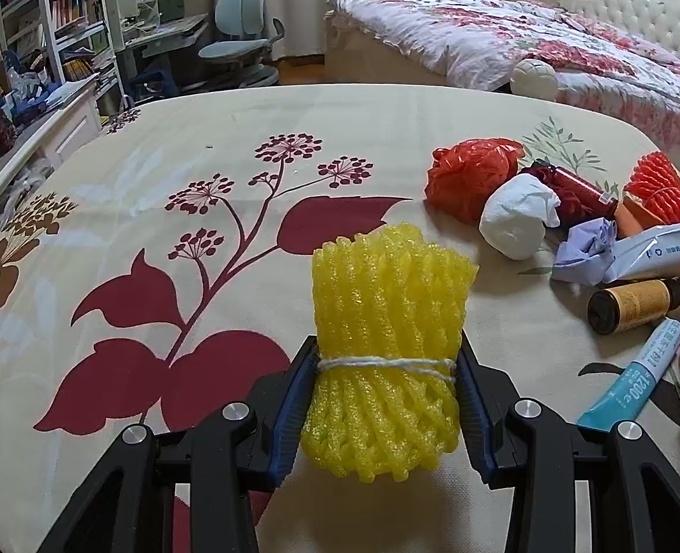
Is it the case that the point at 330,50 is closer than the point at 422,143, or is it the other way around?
the point at 422,143

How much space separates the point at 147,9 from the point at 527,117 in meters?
2.59

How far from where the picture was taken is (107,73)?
127.0 centimetres

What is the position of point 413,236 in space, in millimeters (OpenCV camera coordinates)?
(23, -12, 108)

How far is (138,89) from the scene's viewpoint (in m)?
1.53

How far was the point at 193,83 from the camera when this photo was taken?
2252 millimetres

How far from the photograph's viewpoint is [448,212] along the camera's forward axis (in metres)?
0.21

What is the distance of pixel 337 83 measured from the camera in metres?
1.94

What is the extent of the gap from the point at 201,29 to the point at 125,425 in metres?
2.52

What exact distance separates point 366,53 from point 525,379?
146.4 cm

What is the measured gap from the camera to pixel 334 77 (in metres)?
1.98

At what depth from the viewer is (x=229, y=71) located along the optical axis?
86.72 inches

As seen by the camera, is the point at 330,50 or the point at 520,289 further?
the point at 330,50

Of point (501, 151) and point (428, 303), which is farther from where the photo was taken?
point (501, 151)

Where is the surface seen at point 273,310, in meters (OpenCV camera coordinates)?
(-0.033, 0.017, 0.174)

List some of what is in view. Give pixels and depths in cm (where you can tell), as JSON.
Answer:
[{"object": "blue-grey chair", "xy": [241, 34], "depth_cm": 194.6}, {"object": "white tufted headboard", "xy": [662, 17]}, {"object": "bed", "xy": [524, 39], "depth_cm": 58.6}, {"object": "desk", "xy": [166, 31], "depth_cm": 145.2}]

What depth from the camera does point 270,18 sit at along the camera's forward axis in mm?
2129

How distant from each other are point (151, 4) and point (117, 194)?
8.470 ft
